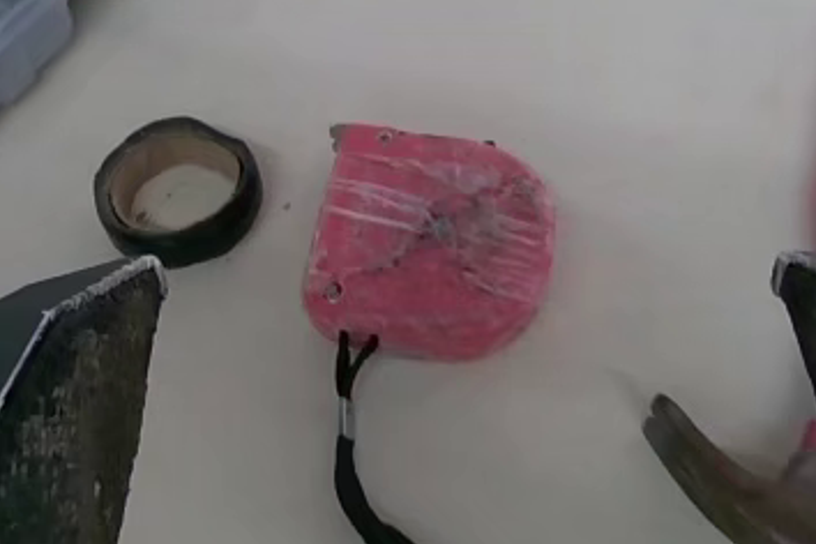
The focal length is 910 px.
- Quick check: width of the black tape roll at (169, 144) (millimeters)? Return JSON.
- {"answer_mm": 42}
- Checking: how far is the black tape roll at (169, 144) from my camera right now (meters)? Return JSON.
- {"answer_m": 0.24}
